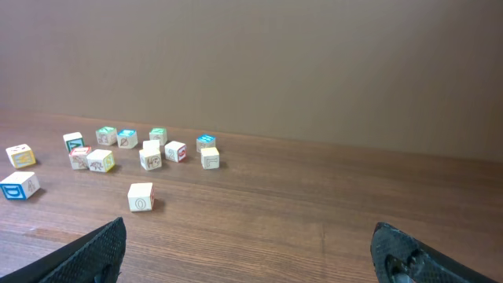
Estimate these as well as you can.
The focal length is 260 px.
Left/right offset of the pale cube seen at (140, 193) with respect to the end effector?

0.156 metres left

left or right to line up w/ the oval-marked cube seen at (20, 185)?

Left

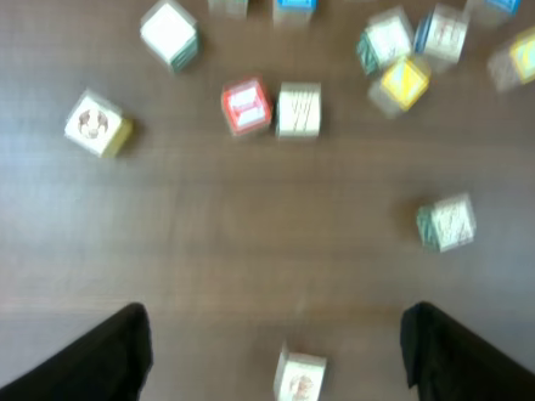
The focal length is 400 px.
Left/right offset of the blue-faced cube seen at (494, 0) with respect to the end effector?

0.170 metres right

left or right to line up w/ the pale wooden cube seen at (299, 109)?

Right

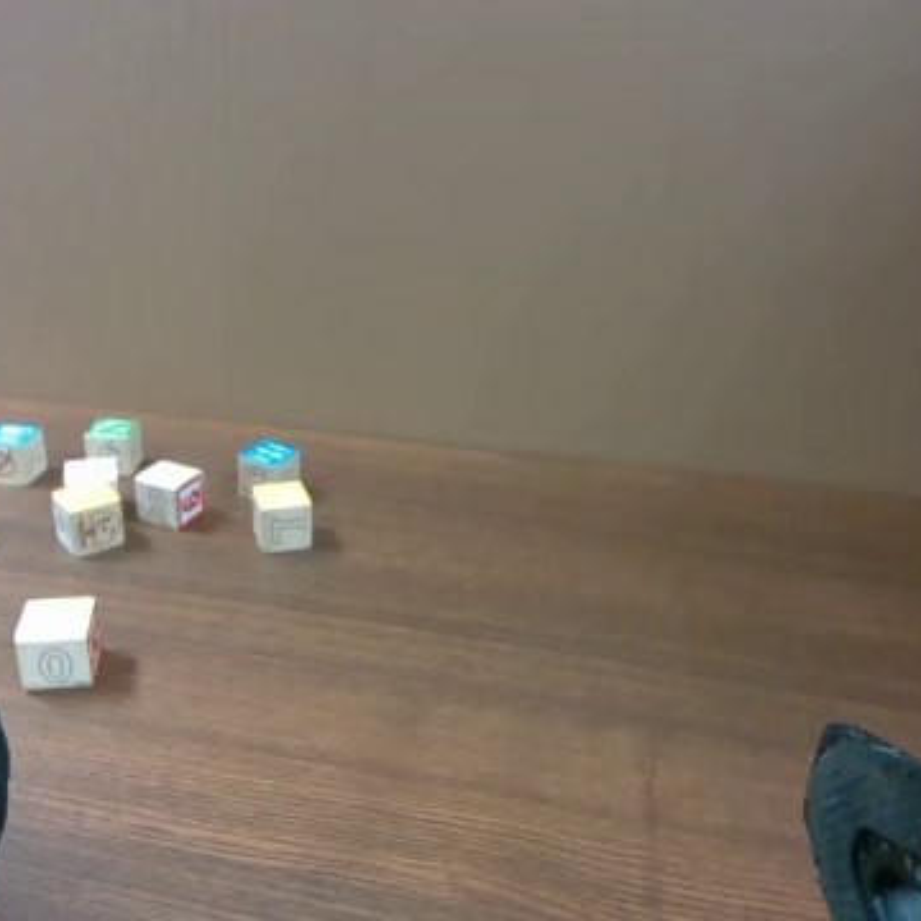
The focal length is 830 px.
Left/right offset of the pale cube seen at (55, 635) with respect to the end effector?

0.155 metres left

